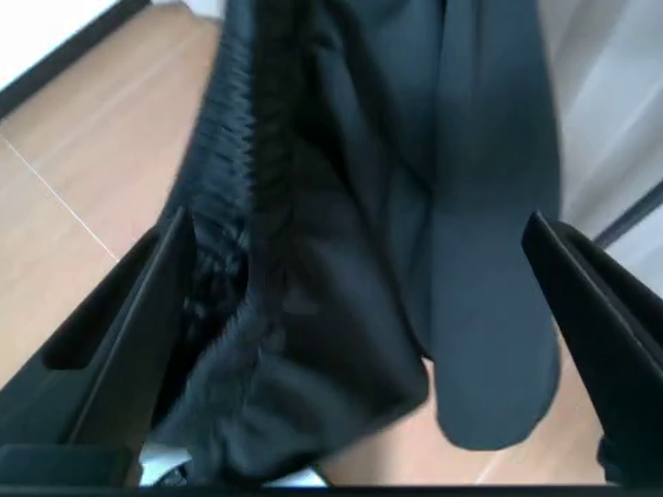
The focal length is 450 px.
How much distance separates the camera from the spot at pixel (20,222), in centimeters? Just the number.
147.5

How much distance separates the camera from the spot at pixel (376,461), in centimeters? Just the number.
111.7

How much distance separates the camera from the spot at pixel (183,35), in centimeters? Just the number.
172.6

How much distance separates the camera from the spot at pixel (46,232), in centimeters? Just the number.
145.3

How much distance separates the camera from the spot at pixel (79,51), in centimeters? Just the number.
168.7

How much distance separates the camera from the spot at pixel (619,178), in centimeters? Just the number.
86.5

